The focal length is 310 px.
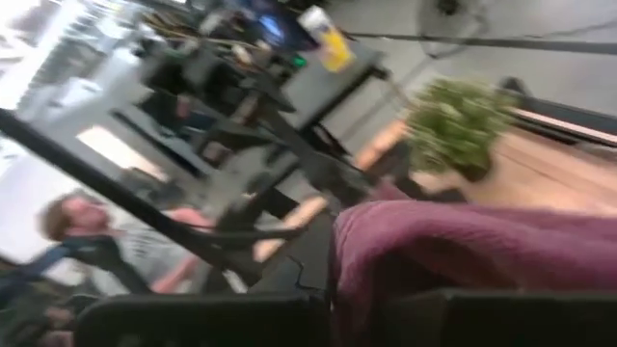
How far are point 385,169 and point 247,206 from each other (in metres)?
0.571

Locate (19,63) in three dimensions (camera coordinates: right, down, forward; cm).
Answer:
(-349.8, -137.9, 378.6)

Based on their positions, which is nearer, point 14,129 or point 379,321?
point 379,321

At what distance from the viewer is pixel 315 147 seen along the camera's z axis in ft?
3.721

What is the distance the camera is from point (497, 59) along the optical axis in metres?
2.227

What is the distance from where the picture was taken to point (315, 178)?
775mm

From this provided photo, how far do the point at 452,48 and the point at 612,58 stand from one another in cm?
129.6

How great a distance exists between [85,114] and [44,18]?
3.920ft

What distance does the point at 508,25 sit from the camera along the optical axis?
7.877 ft

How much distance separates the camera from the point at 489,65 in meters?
2.257

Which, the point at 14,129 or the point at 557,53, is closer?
the point at 14,129

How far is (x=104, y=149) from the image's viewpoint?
444.3 centimetres

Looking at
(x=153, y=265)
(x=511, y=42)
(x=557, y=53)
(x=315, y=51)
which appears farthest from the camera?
(x=511, y=42)

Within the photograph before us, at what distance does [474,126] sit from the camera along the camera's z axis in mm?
496

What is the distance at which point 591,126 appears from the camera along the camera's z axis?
52.2 centimetres

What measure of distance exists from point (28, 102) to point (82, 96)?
1.995 feet

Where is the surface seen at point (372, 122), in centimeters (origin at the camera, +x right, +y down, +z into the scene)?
(59.5, -46.9, 277.2)

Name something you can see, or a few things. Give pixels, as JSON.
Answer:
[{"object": "maroon cloth", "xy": [463, 252]}]
